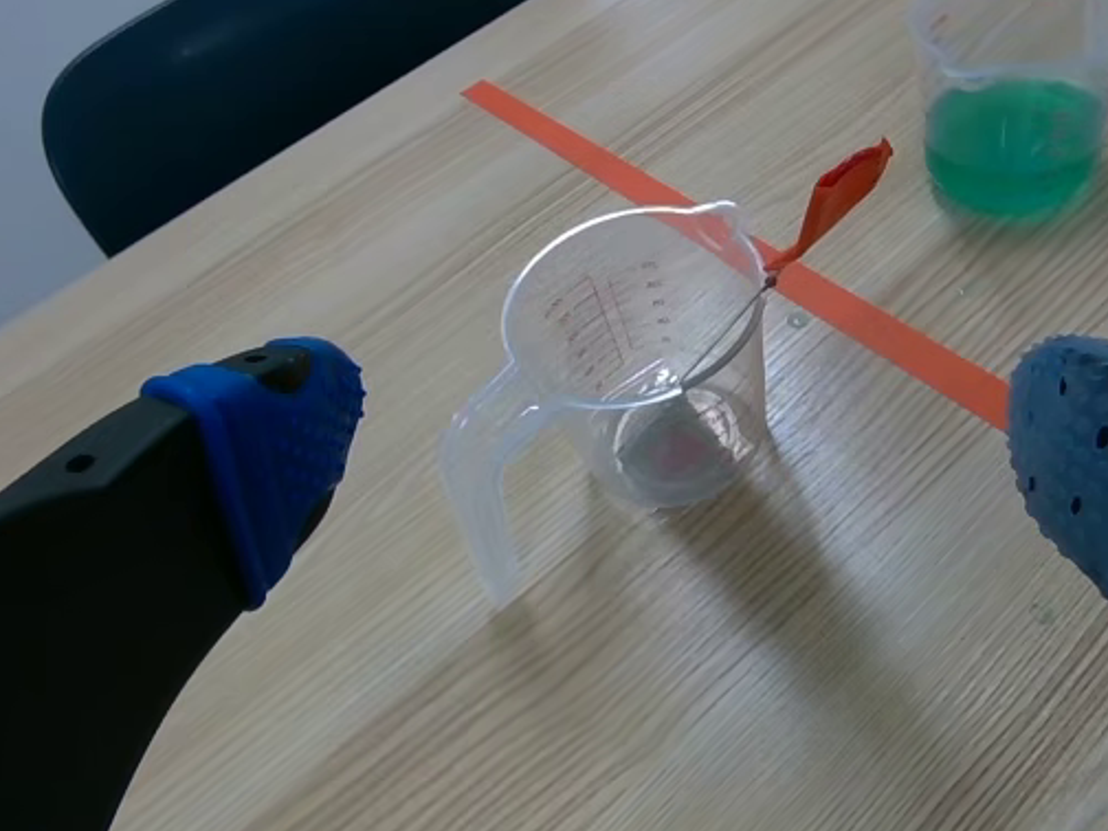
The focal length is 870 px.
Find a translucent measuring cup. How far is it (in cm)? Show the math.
Position in the image: (625, 300)
Endpoints: (537, 255), (667, 507)
Size in the image = √((667 - 537)² + (507 - 255)²) = 284 px
Real size ≈ 10.5 cm
Distance from the camera = focal length · real size / size in the image = 870 · 10.5 / 284 = 32.2 cm
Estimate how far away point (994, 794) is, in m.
0.24
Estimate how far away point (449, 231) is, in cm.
48.4
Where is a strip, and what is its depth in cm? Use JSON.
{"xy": [977, 390], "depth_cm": 33.3}
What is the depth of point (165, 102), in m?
0.61
